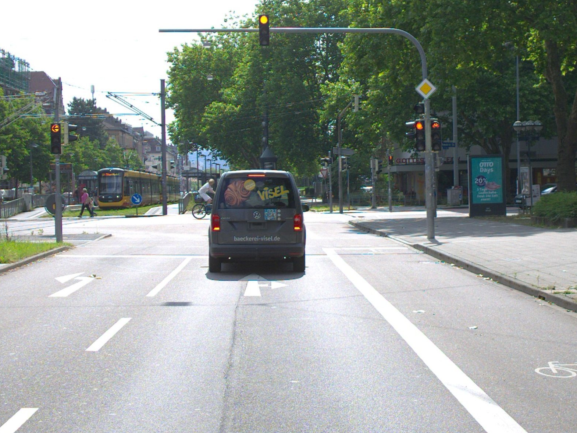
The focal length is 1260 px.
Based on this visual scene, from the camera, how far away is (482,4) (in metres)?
44.7

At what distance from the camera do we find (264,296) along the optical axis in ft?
58.2

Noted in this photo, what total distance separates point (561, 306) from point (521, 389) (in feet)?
21.7

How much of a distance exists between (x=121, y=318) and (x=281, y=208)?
7.61m

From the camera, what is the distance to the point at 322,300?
56.2 feet

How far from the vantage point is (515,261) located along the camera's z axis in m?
23.4

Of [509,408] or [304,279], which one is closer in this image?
[509,408]

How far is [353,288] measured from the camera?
62.8 feet

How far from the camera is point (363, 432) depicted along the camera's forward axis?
26.4 ft

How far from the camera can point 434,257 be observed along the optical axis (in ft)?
90.0

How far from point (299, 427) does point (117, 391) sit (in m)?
2.06

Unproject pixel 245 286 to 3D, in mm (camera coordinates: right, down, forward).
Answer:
(-671, 1074, 19495)

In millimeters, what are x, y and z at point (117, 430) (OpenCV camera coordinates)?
(-1087, 1347, 7993)

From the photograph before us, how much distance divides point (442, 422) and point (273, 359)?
10.3 feet

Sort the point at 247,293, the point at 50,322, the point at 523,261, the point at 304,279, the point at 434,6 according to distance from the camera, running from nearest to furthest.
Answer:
the point at 50,322
the point at 247,293
the point at 304,279
the point at 523,261
the point at 434,6

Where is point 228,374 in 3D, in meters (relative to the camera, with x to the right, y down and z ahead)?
(-0.49, 1.29, 10.40)

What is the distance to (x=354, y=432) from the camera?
803cm

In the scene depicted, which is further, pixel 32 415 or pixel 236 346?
pixel 236 346

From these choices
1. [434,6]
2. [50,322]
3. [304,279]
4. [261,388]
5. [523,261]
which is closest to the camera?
[261,388]

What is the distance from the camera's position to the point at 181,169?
2933 inches

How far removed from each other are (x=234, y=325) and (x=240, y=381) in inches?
159

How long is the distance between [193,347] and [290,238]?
990 cm

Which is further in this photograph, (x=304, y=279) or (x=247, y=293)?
(x=304, y=279)
